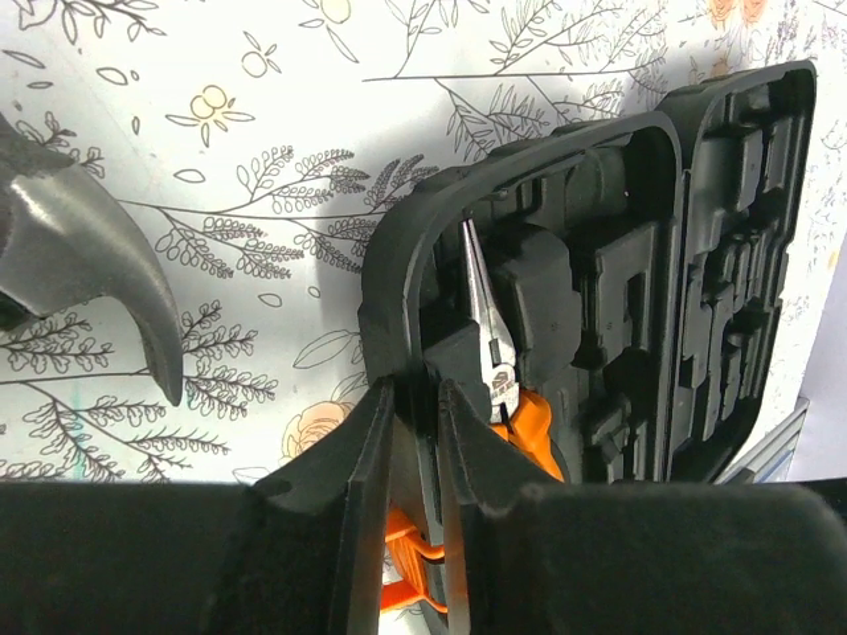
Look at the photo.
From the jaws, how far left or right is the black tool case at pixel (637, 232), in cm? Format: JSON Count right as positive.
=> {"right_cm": 8.5}
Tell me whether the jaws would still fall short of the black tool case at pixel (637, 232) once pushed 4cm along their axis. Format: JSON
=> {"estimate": true}
